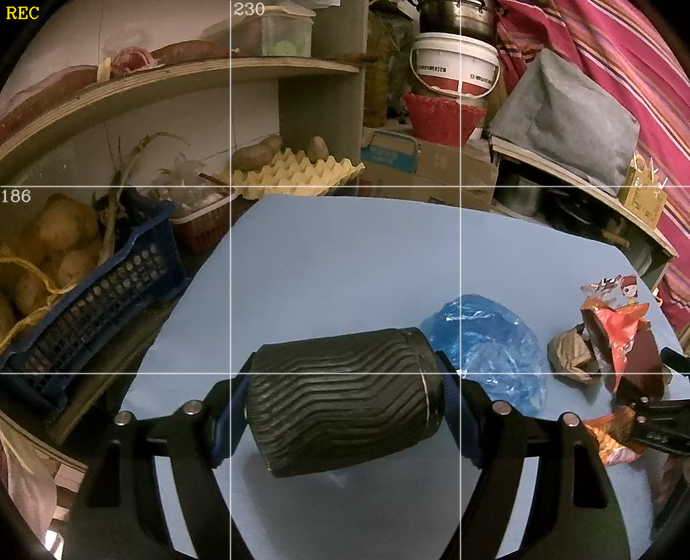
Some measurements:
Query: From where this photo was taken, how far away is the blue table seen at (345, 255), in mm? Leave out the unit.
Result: 270
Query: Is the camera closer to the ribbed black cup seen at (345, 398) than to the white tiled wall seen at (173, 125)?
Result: yes
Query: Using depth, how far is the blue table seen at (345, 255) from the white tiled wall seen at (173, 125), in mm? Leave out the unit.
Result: 484
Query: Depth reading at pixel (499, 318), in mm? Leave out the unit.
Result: 157
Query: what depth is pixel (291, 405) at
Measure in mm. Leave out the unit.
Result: 80
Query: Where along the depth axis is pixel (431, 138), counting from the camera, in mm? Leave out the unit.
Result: 590
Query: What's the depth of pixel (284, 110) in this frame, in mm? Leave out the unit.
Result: 639
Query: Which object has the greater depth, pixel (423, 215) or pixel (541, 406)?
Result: pixel (423, 215)
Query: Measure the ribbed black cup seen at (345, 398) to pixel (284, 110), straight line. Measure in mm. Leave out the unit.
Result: 795
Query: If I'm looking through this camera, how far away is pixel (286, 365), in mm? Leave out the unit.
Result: 90
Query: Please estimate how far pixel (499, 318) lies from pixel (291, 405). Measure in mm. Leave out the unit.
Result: 144
